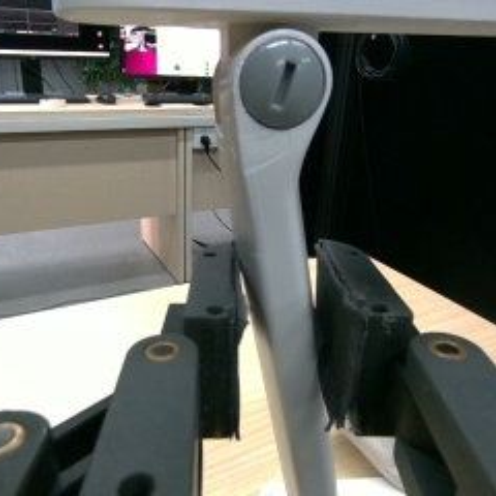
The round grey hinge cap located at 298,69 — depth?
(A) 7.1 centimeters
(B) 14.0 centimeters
A

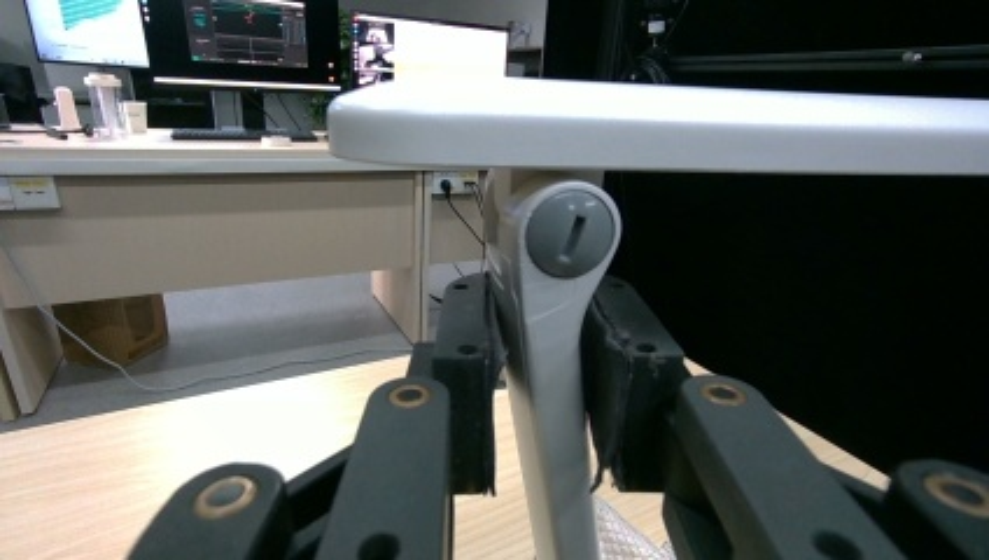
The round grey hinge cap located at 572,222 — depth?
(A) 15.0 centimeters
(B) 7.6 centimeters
B

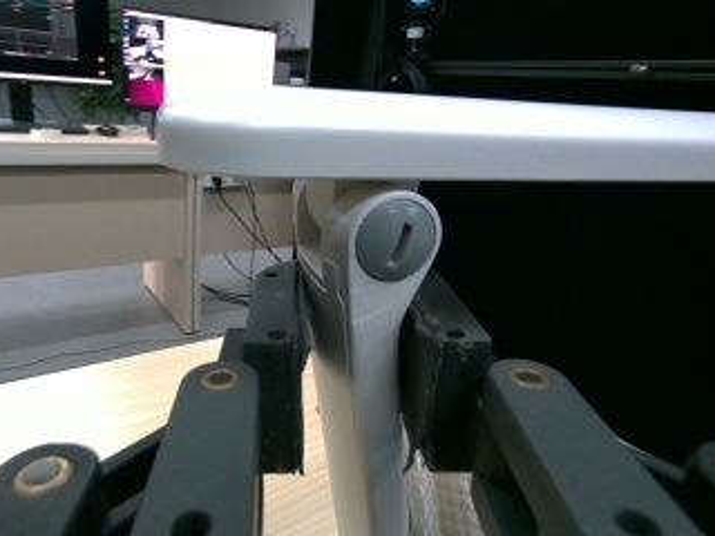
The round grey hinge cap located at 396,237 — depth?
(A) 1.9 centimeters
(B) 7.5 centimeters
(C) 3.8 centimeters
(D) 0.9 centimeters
B

